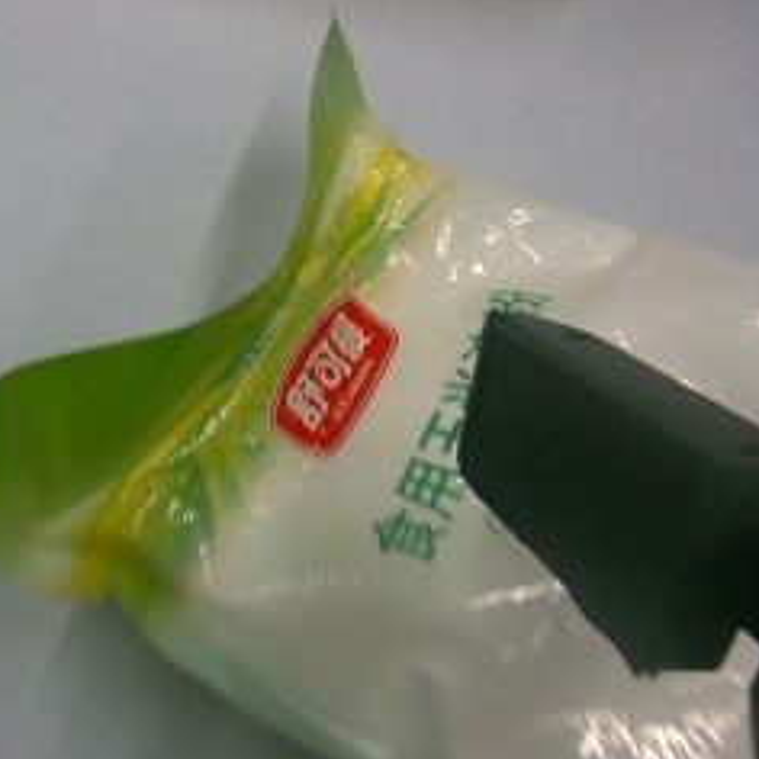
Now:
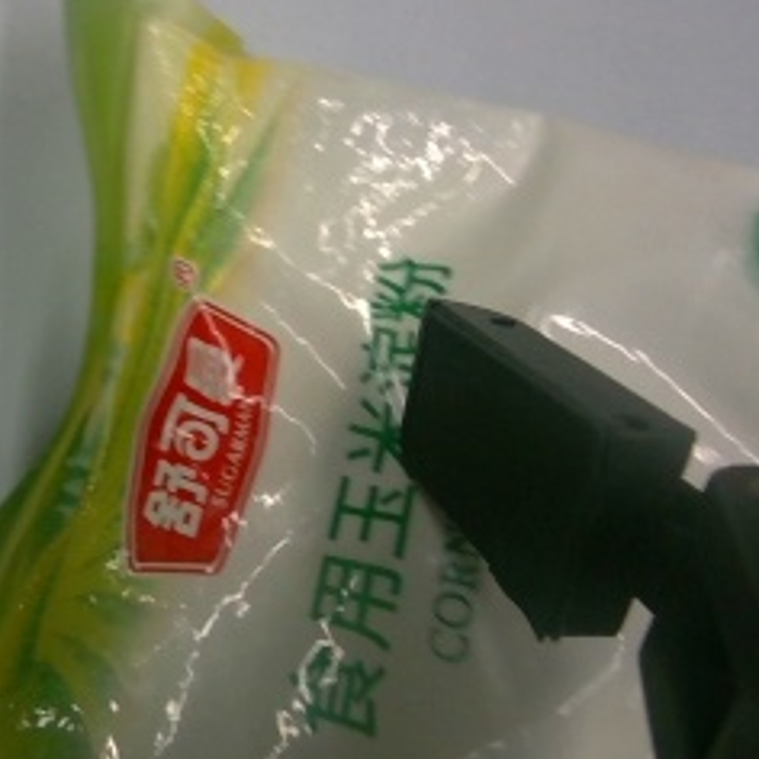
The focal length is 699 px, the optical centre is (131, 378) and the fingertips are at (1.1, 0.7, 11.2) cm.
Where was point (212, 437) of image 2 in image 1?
[338, 376]
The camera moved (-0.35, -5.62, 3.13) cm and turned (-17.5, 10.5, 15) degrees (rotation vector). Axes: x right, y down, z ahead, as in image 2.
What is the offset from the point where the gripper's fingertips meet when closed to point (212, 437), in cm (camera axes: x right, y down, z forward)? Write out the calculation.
Match in image 1: (338, 376)
Lens distortion: small
Corrected for the turn = (338, 376) rotated by (17.5, -10.5, -15) degrees = (177, 122)
Shift in y = 122 − 437 = -315 px
Pixels from centre = 122 − 378 = -256 px
Depth = (focal length × move down − pixels from centre × move ahead) / shift = (699 × (-5.62) − (-256) × 3.13) / (-315) = (-3928.38 − (-801.28)) / (-315) = -3127.1 / (-315) = 9.9 cm
Right of the camera = (x − centre x) × depth / focal length = (212 − 131) × 9.9 / 699 = 1.1 cm
Down from the camera = (y − centre y) × depth / focal length = (437 − 378) × 9.9 / 699 = 0.8 cm
From the fingertips = (right, down, depth) − fingertips = (1.1, 0.8, 9.9) − (1.1, 0.7, 11.2) = (0.0, 0.1, -1.3) cm
Is that point where the fingertips would close? yes
